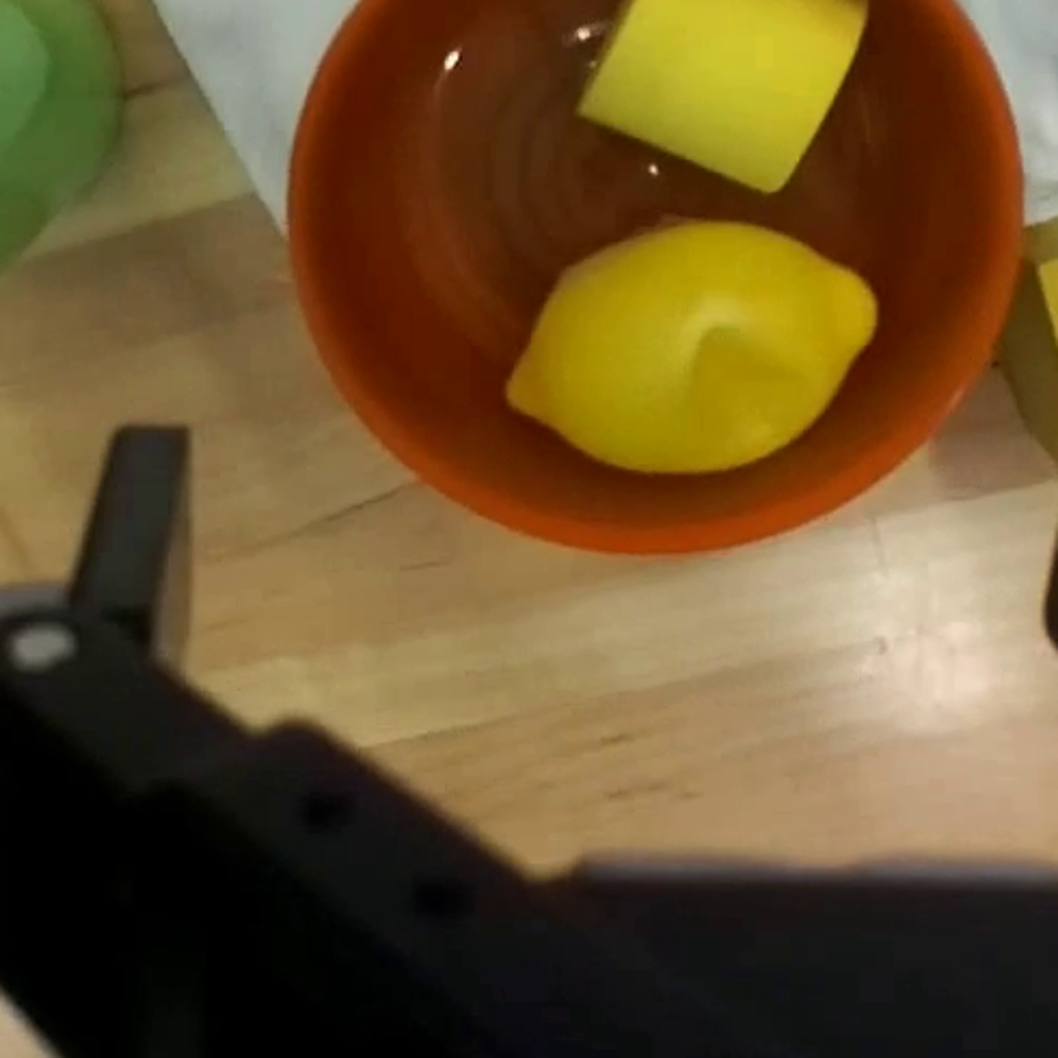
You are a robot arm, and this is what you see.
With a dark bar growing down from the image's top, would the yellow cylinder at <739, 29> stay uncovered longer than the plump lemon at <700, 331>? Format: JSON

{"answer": "no"}

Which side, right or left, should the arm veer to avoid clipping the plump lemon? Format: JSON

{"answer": "left"}

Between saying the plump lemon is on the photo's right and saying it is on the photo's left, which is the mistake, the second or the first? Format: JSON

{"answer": "the second"}

